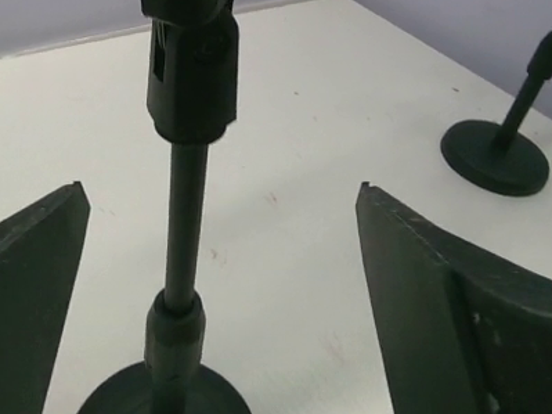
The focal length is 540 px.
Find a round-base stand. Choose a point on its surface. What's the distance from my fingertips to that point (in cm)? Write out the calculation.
Where the fingertips would meet: at (221, 201), depth: about 14.9 cm
Round-base stand: at (515, 173), depth: about 53.9 cm
Ahead = object depth - fingertip depth = 53.9 - 14.9 = 39.0 cm
Right of the fingertips: about 27.7 cm
Down from the fingertips: about 2.2 cm
Distance = sqrt(ahead^2 + right^2 + down^2) = sqrt(39.0^2 + 27.7^2 + 2.2^2) = 47.9 cm
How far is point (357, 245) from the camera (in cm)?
45.1
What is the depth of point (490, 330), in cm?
7.0
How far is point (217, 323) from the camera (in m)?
0.375
